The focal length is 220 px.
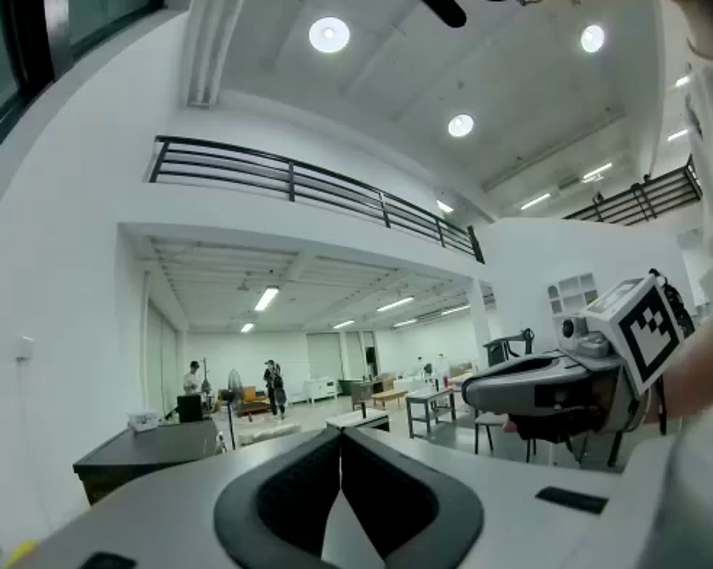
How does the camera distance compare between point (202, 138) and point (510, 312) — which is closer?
point (202, 138)

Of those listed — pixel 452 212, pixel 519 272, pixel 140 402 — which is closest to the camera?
pixel 140 402

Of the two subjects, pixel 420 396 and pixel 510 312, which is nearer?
pixel 420 396

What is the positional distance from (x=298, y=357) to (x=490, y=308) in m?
5.94

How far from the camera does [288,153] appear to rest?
2962 millimetres

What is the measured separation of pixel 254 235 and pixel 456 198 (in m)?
5.67

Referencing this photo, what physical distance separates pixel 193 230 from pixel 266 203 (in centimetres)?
77.9

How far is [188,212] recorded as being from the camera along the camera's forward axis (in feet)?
5.46

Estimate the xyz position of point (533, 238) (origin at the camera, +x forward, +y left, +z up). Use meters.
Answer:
(4.186, -3.874, 1.111)

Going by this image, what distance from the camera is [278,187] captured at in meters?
2.54

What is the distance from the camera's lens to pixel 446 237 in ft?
15.36

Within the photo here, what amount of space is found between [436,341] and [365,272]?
3.88 metres

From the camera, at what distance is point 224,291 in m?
3.66

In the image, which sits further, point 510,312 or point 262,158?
point 510,312

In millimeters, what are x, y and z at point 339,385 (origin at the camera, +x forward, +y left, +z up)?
(5934, 484, -2958)

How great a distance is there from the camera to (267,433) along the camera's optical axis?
2.95 meters

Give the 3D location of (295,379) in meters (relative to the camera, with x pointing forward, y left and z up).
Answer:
(5.780, 1.765, -2.758)

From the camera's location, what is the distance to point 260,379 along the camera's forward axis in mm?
5468

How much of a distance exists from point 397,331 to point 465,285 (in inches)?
99.89

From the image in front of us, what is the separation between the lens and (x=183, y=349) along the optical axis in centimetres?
453.5

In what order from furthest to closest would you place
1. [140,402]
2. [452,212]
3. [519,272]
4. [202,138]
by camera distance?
[452,212]
[519,272]
[202,138]
[140,402]

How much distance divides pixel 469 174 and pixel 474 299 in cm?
399.0

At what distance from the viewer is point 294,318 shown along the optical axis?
19.324 feet
